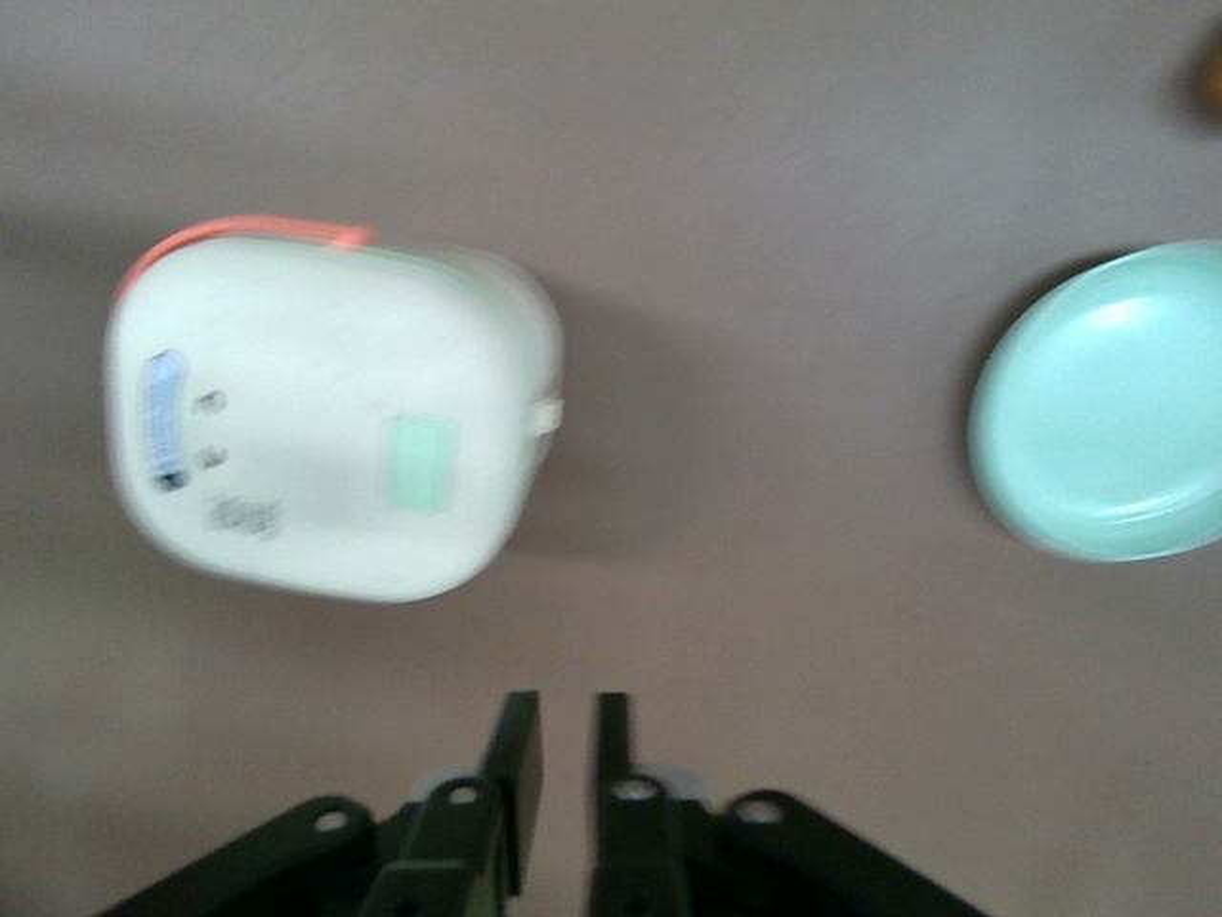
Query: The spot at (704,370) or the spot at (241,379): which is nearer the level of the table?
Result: The spot at (704,370)
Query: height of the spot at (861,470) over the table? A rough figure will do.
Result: 0 cm
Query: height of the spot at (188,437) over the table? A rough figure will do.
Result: 18 cm
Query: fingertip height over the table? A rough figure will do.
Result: 35 cm
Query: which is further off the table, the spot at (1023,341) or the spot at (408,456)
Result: The spot at (408,456)
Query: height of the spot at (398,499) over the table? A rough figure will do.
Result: 18 cm
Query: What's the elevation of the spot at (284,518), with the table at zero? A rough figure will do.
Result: 18 cm
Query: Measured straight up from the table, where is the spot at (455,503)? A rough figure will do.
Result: 17 cm
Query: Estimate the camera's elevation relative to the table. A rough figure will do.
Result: 48 cm
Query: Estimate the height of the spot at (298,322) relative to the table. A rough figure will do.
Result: 18 cm
